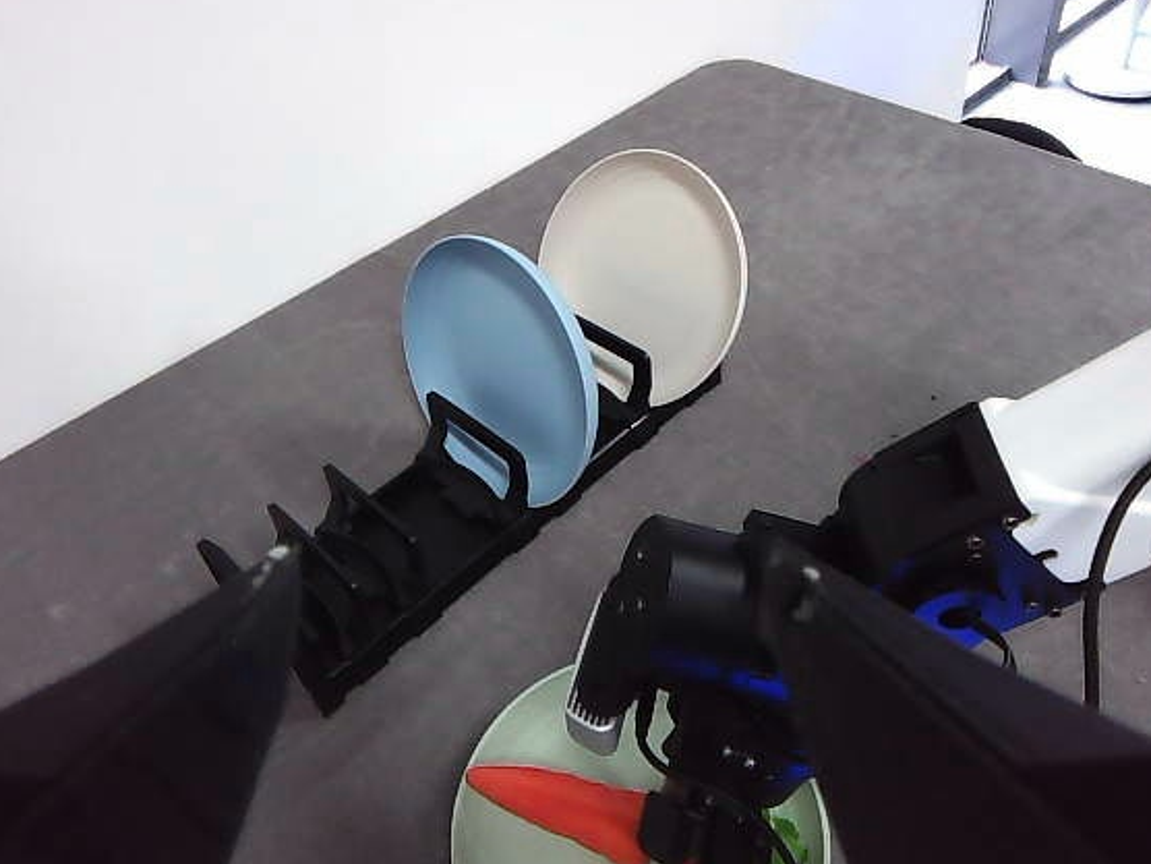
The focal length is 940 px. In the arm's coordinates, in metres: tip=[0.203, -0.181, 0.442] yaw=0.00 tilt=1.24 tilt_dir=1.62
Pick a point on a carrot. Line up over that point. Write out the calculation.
Carrot: at (551, 809)
Going straight down, the gripper lands: below the picture
Offset right in the picture ≈ -0.043 m
Offset up in the picture ≈ 0.168 m
Picture right, in the arm's axes = (cos(yaw), sin(yaw)) = (cos(0.00), sin(0.00)) = (1.000, 0.000)
Picture up, in the arm's axes = (-sin(yaw), cos(yaw)) = (0.000, 1.000)
Move = offset right × picture right + offset up × picture up = -0.043 × (1.000, 0.000) + 0.168 × (0.000, 1.000) = (-0.043, 0.168) m
New position = tip + move = (0.203, -0.181) + (-0.043, 0.168) = (0.160, -0.013) m
Length of the move = √((-0.043)² + 0.168²) = 0.173 m
Already lined up (within 0.02 m)? 0.173 ≥ 0.02, so no
